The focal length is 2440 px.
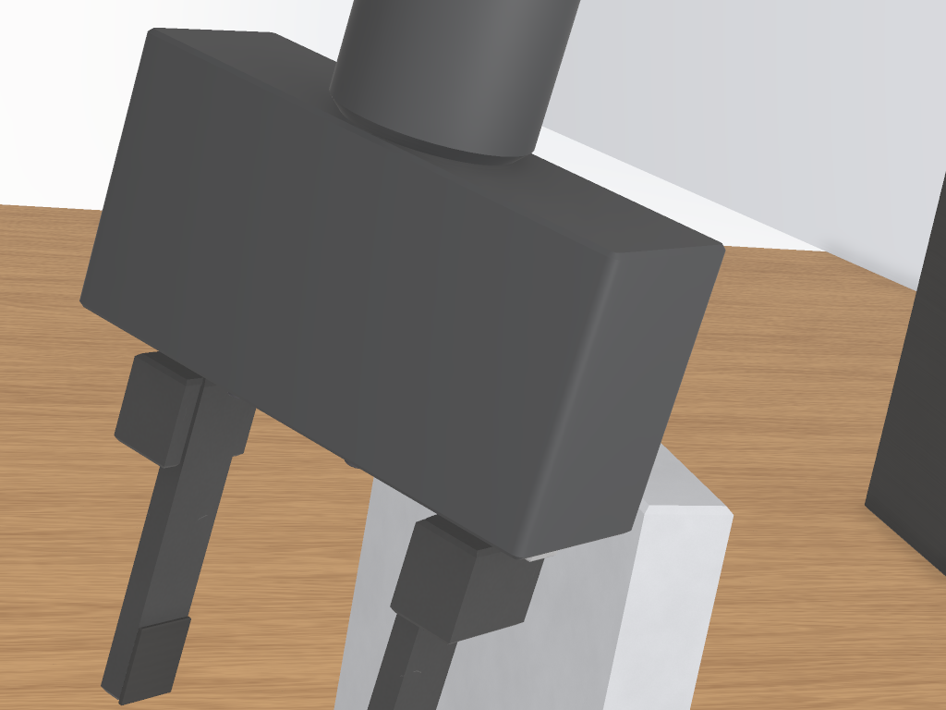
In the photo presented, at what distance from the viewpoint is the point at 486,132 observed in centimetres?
47.8

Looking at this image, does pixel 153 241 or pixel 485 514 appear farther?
pixel 153 241

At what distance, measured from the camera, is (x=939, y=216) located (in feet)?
12.097

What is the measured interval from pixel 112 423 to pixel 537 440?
3.235 meters

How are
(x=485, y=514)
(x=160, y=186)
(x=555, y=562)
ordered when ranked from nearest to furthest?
(x=485, y=514), (x=160, y=186), (x=555, y=562)

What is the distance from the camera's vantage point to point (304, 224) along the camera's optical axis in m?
0.492

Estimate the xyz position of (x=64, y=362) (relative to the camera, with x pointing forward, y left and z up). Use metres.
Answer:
(3.851, 0.646, -0.012)

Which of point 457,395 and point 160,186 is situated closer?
point 457,395

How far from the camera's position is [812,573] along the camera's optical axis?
11.714ft

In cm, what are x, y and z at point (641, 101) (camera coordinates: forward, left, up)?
(561.6, -38.9, 58.5)

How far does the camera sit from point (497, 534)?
46.9 cm

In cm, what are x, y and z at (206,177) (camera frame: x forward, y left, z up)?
(50.7, 5.5, 3.7)

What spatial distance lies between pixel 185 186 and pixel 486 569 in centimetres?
10.3

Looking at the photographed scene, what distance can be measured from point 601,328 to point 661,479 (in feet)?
3.312

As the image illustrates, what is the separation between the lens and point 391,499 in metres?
1.793

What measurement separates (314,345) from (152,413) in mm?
56

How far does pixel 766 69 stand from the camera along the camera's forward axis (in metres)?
5.325

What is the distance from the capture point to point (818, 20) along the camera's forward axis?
5203 mm

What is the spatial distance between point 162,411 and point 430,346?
0.082 m

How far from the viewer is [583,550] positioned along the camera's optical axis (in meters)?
1.486

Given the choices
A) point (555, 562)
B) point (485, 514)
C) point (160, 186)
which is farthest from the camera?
point (555, 562)

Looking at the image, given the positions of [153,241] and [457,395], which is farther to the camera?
[153,241]

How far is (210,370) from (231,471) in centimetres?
306.3
